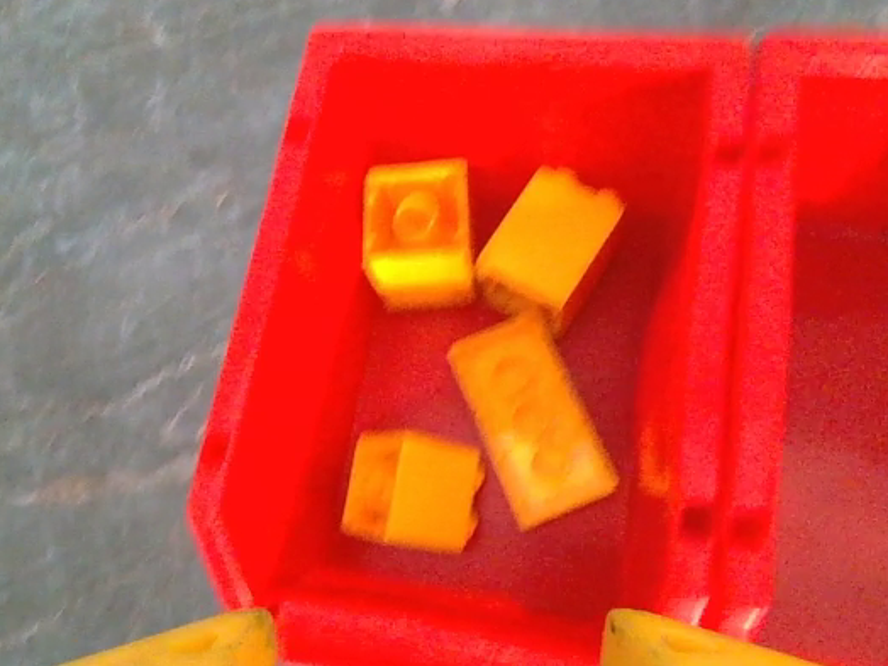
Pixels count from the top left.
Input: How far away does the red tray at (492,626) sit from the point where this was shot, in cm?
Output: Around 18.6 centimeters
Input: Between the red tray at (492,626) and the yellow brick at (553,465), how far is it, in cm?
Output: Around 5.2 centimeters
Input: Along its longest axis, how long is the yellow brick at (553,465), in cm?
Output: Around 6.4 centimeters
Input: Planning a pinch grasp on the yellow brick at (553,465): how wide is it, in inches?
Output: Around 1.3 inches
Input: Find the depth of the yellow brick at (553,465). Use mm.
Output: Around 207 millimeters
